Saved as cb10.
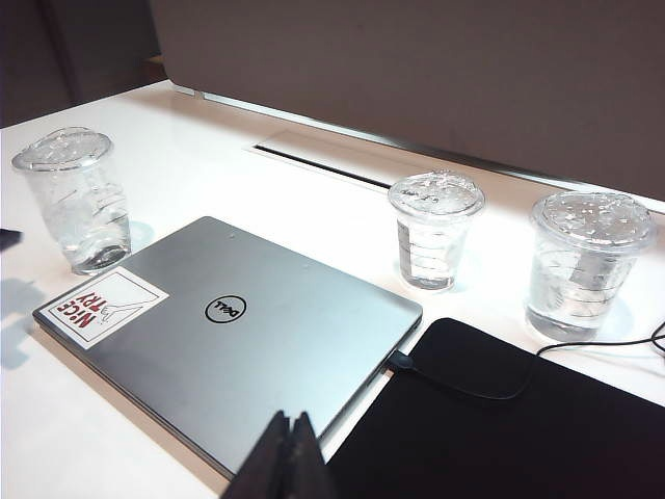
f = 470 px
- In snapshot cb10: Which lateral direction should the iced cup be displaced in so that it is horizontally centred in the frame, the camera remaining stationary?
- Left
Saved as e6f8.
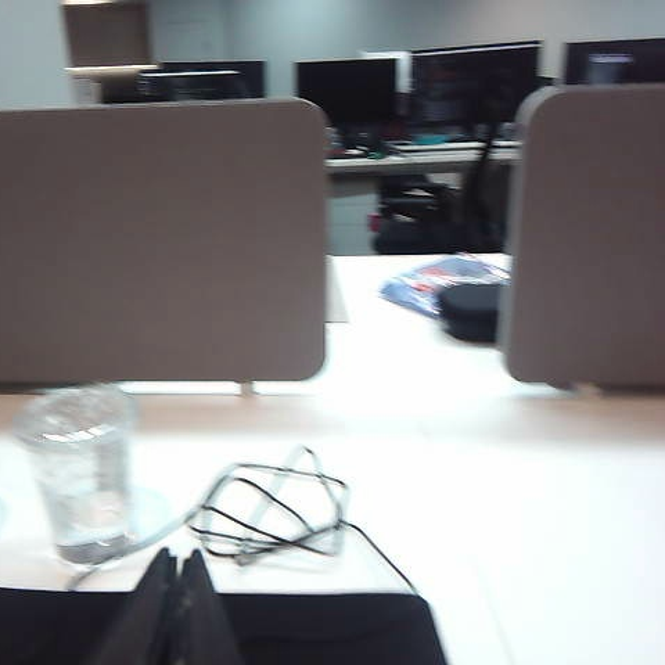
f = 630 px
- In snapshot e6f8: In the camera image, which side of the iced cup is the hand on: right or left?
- Right
